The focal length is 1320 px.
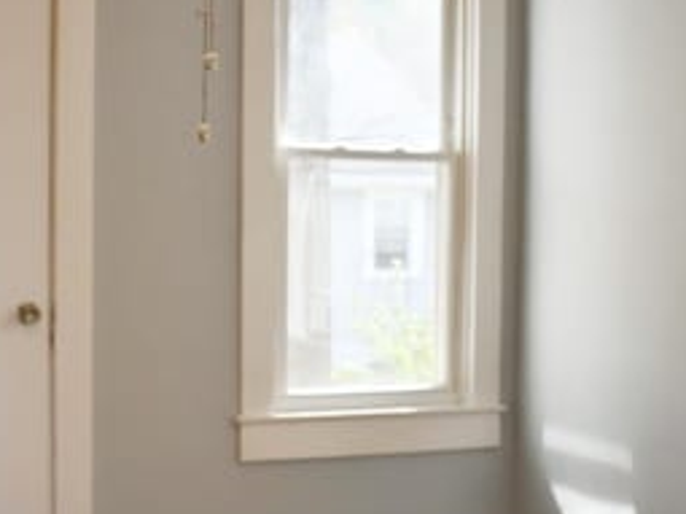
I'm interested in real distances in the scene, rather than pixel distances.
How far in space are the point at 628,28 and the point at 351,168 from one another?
0.96 m

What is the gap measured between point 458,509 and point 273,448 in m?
0.73

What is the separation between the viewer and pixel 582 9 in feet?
13.6

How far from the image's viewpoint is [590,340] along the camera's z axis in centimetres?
410

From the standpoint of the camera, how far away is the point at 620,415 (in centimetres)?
395

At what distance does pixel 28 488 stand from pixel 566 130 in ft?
6.56

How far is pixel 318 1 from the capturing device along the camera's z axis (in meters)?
4.19

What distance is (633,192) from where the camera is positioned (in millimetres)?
3914

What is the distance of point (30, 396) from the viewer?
382 cm

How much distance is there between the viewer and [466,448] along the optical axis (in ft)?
14.4

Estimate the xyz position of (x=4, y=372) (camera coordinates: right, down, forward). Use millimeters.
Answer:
(-983, 336, 3785)

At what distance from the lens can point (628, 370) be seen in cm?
392

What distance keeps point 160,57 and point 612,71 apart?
4.46ft

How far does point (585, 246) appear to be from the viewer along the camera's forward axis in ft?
13.5

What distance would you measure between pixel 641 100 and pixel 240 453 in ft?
5.26

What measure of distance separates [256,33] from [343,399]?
46.8 inches

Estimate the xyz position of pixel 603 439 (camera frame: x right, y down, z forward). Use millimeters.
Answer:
(795, 559, 4021)

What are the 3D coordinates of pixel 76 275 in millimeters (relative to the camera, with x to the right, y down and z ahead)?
(-780, 56, 3839)
